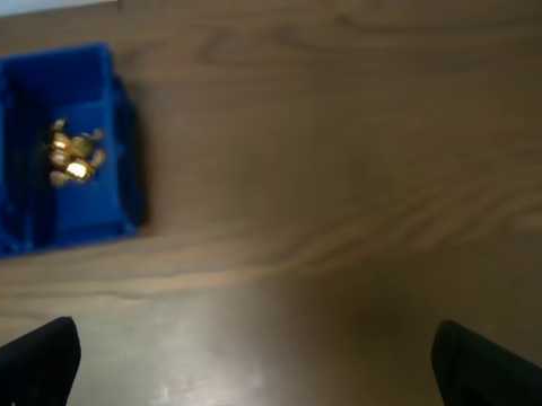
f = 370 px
Prompt: Along the viewing direction, how far away is the surface at (258,280)?
Response: 0.357 m

Prompt: Answer this for the image: the surface at (418,64) closer to the camera than the surface at (386,253)? True or false?
Response: False

Prompt: Camera-to-surface at (280,118) range?
Response: 0.401 m

Prompt: So how far away from us is the surface at (200,212) in this picture?
Response: 0.371 m

Prompt: what is distance of the surface at (529,78) to the camera
Response: 0.430 m

Prompt: What distance separates the surface at (529,78) from the surface at (212,103)?
Response: 0.361 m

Prompt: Taking depth into account, what's the distance between the surface at (258,280) and the surface at (418,64)?
Response: 0.303 m

Prompt: distance from the surface at (200,212) to the surface at (386,253)?
Response: 0.190 m

